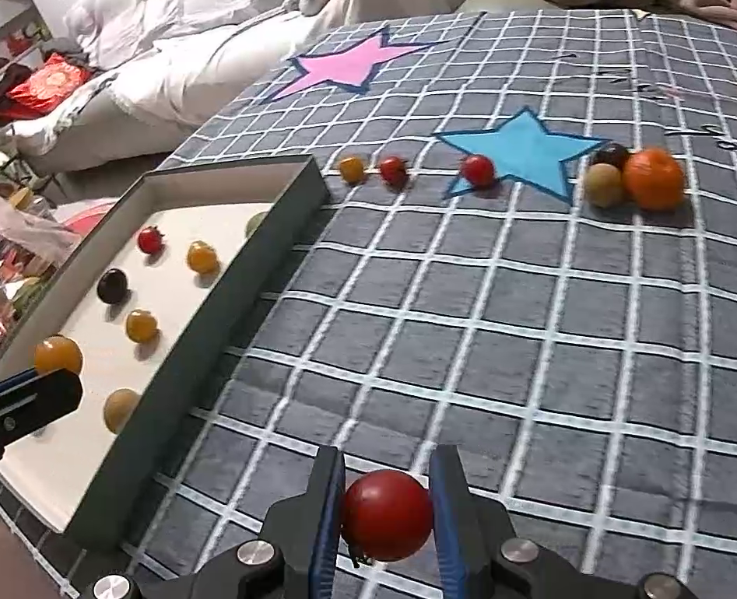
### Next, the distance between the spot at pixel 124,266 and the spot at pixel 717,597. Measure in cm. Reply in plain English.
The distance separating the spot at pixel 124,266 and the spot at pixel 717,597 is roughly 45.1 cm.

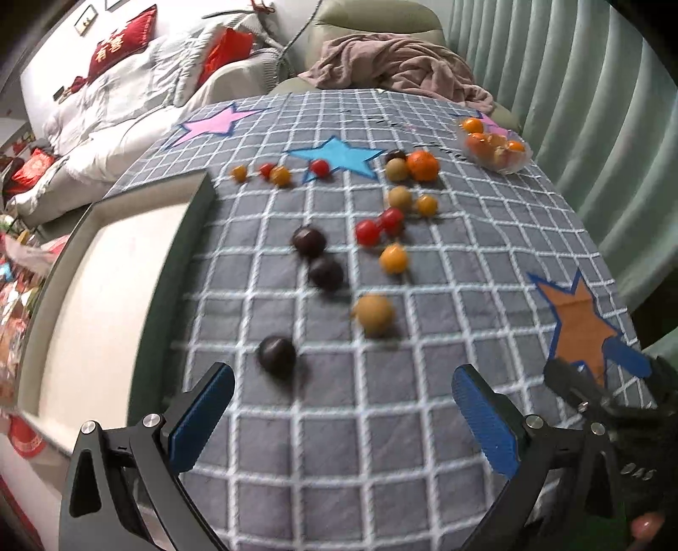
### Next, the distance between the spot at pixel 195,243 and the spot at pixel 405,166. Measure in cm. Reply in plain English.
The distance separating the spot at pixel 195,243 and the spot at pixel 405,166 is roughly 23.0 cm.

